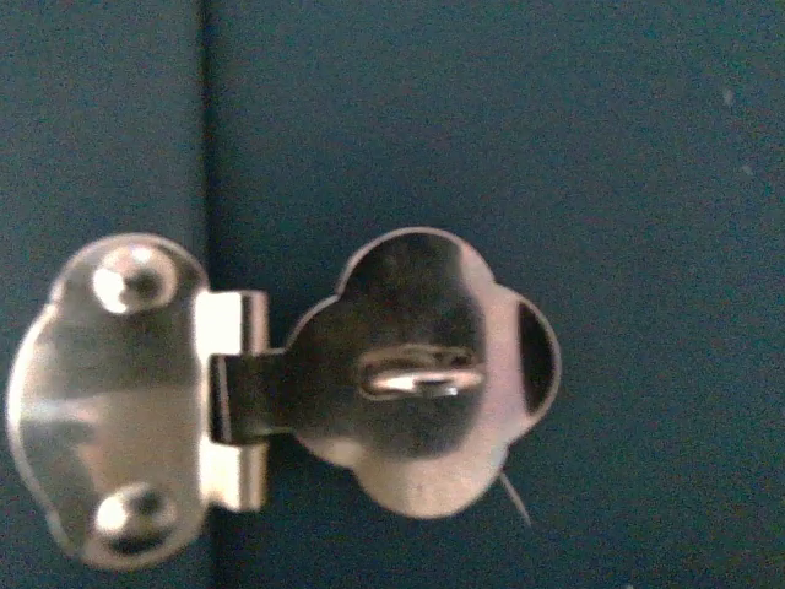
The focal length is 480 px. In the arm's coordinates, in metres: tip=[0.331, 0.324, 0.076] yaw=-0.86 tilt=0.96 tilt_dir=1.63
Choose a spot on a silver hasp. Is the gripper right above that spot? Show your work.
Silver hasp: at (429, 466)
Where the gripper would land: (394, 478)
Error right in the image ≈ 0.007 m
Error up in the image ≈ 0.003 m
Image right, in the arm's axes = (cos(yaw), sin(yaw)) = (cos(-0.86), sin(-0.86)) = (0.652, -0.758)
Image up, in the arm's axes = (-sin(yaw), cos(yaw)) = (0.758, 0.652)
Move = error right × image right + error up × image up = 0.007 × (0.652, -0.758) + 0.003 × (0.758, 0.652) = (0.007, -0.003) m
New position = tip + move = (0.331, 0.324) + (0.007, -0.003) = (0.338, 0.321) m
Length of the move = √(0.007² + (-0.003)²) = 0.008 m
Lined up (within 0.02 m)? 0.008 < 0.02, so yes
